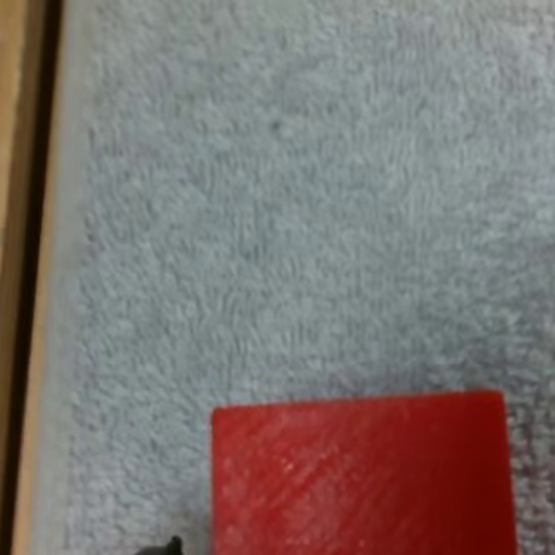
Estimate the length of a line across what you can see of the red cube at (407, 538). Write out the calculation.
Actual size ≈ 3.9 cm
Edge pixels: (212, 544), (516, 536)
Apparent size = √((516 − 212)² + (544 − 536)²) = 304 px
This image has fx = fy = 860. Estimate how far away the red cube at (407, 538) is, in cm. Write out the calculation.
Depth = focal length × actual size / apparent size = 860 × 3.9 / 304 = 11.0 cm
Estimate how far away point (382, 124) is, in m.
0.162
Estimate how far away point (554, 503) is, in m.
0.149
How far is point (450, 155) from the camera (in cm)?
16.0
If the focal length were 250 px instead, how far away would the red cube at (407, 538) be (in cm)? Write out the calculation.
Depth = focal length × actual size / apparent size = 250 × 3.9 / 304 = 3.2 cm
